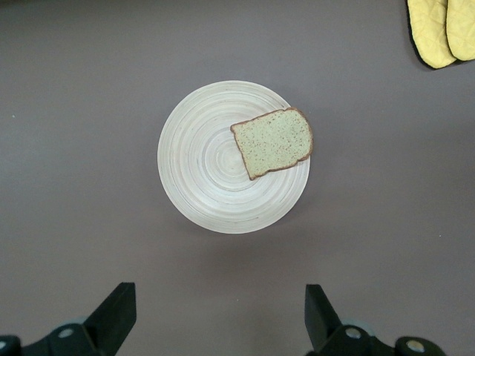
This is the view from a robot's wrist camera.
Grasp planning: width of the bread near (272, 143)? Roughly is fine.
Approximately 0.14 m.
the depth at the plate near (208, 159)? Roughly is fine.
Approximately 0.59 m.
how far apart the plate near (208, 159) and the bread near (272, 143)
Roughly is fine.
Approximately 0.14 m.
